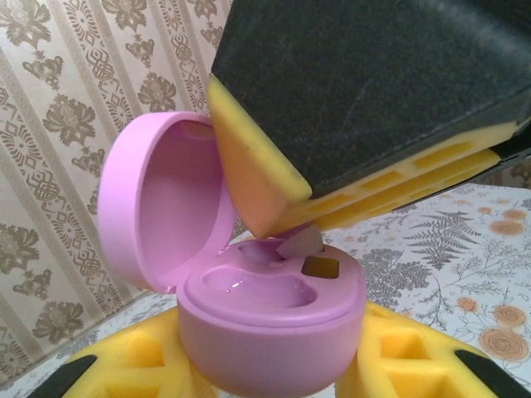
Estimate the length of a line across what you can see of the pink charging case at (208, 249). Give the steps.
Physical span ≈ 5.9 cm
Endpoints: (108, 154), (340, 376)
Apparent span = √((340 - 108)² + (376 - 154)²) = 321 px
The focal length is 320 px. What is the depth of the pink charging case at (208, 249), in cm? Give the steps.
Distance from the camera = focal length · physical span / apparent span = 320 · 5.9 / 321 = 5.9 cm
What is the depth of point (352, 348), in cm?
6.1
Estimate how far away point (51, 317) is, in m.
0.48
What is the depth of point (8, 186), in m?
0.43
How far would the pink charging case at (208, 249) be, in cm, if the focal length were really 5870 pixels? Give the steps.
Distance from the camera = focal length · physical span / apparent span = 5870 · 5.9 / 321 = 107.9 cm
